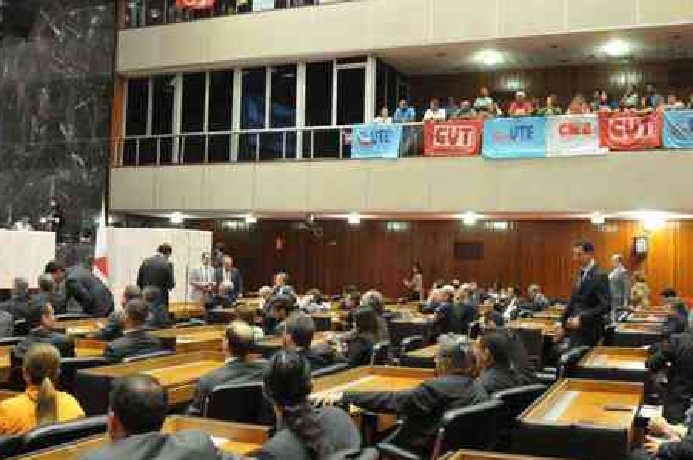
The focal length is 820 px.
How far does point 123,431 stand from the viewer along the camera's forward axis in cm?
258

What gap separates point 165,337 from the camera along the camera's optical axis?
7.56 meters

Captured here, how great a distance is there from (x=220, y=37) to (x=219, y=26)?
0.80ft

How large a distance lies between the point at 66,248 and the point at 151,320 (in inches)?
311

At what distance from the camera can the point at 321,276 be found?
19789 millimetres

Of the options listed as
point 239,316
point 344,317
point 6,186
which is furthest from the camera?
point 6,186

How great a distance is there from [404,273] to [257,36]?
6282mm

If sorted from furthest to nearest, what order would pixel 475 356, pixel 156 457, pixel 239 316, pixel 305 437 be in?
pixel 239 316 → pixel 475 356 → pixel 305 437 → pixel 156 457

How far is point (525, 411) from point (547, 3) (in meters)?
12.2

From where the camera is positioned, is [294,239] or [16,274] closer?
[16,274]

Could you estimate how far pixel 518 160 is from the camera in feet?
49.0

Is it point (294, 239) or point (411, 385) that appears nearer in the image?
point (411, 385)

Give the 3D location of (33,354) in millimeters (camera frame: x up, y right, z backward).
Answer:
(-600, -1508, -3959)

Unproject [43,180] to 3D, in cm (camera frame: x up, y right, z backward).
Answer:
(101, -622, -1677)

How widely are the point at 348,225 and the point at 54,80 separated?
7348 millimetres

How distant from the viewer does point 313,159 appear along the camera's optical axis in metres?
16.8

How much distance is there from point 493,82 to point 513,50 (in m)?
2.34

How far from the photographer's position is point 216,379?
15.6ft

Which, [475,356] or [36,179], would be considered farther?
[36,179]

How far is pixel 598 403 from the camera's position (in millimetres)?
4891

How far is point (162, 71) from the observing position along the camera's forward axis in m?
18.9

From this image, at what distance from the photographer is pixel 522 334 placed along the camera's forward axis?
9.61m

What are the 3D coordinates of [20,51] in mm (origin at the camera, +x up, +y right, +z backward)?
(3552, -6481, -16111)
